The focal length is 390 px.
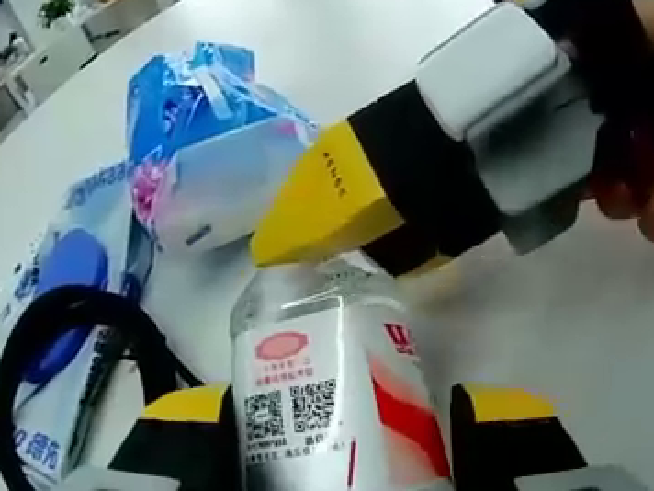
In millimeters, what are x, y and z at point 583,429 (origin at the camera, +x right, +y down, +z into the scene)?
(90, 69, 107)

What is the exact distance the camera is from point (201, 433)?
84 millimetres

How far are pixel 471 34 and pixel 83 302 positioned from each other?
22.0 centimetres

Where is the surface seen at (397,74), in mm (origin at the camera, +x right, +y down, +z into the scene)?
(52, -127, 270)

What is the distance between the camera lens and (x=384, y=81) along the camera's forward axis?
0.879 ft

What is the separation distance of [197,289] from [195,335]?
0.03m

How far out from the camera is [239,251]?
20.8 cm

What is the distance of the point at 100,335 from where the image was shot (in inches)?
7.11

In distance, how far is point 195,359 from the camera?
17.4cm

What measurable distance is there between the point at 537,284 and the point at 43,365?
0.862 ft

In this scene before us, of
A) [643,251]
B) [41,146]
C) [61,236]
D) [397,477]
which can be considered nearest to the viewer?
[397,477]

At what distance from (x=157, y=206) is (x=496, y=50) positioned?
160 millimetres

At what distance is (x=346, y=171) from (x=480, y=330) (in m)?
0.09

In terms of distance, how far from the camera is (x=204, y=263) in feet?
0.69

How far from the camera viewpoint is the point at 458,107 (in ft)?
0.26

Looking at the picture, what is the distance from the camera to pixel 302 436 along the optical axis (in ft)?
0.27

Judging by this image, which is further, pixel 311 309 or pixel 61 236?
pixel 61 236

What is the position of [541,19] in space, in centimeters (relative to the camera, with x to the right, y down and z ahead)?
(5.4, -5.7, 7.6)

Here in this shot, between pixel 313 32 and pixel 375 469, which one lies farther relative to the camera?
pixel 313 32

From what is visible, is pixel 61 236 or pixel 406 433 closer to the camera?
pixel 406 433

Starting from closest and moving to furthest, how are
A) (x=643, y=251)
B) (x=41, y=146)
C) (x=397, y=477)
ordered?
(x=397, y=477) → (x=643, y=251) → (x=41, y=146)

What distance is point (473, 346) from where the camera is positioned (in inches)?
5.60

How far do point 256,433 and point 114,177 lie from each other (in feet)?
0.77
